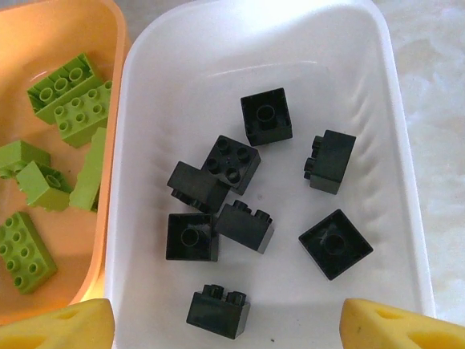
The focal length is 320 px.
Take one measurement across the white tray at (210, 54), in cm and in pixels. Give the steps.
Physical span: about 16.3 cm
Edge pixels: (111, 192), (416, 192)
Span in the image = 416 - 111 = 305 px
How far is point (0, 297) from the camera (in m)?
0.252
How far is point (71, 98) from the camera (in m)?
0.271
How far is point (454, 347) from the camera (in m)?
0.069
